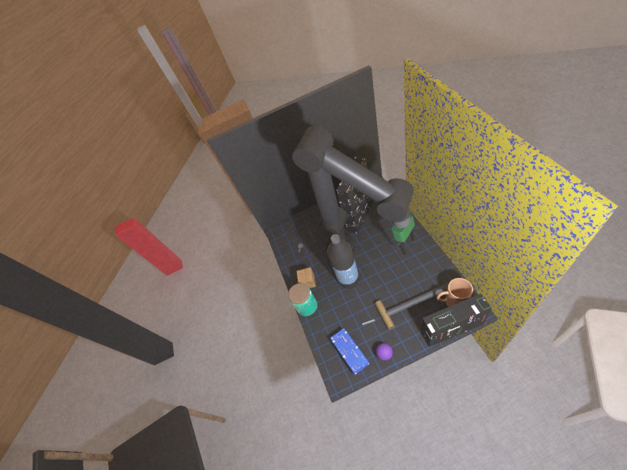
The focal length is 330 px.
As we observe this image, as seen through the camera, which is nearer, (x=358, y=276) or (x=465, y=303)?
(x=465, y=303)

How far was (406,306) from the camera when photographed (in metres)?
1.220

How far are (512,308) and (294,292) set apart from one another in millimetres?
895

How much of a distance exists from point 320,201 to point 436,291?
550mm

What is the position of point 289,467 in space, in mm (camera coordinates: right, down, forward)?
(-129, 1249, 1761)

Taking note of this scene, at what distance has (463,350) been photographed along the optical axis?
188.1 centimetres

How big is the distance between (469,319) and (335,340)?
1.516 feet

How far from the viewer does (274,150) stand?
1325 mm

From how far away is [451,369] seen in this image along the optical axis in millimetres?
1842

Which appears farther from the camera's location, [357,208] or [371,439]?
[371,439]

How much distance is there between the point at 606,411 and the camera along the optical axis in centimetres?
123.4

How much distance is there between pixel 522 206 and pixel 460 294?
38.5cm

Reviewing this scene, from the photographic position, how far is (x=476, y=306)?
1.037 metres

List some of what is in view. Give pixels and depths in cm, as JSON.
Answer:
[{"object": "mug", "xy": [457, 290], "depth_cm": 121.0}, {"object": "jar", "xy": [302, 299], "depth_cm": 121.8}, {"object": "box", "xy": [349, 351], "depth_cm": 116.5}, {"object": "hammer", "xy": [407, 305], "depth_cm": 122.0}]

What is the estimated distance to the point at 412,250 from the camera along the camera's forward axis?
137.1 cm

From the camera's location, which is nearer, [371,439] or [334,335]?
[334,335]

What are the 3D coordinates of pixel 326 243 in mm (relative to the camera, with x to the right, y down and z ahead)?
(57, 37, 1454)

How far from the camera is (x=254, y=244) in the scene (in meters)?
2.700
